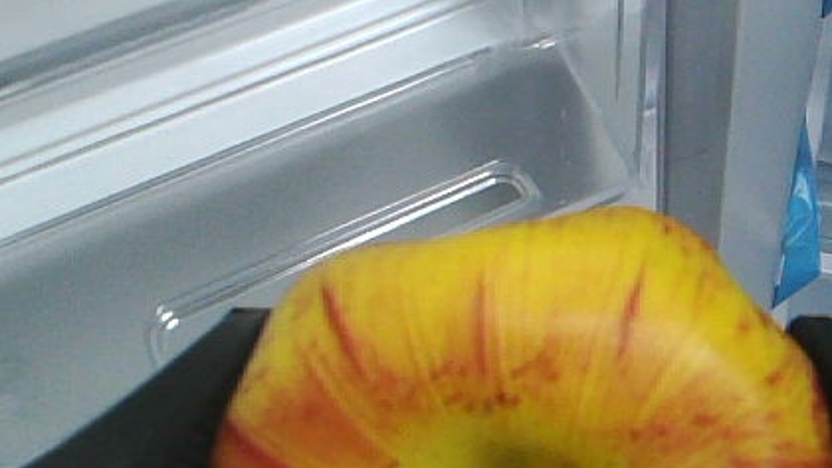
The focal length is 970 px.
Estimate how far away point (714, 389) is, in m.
0.090
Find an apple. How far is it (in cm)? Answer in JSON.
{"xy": [535, 433], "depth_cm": 8.5}
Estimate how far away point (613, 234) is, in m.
0.098
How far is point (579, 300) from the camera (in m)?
0.089
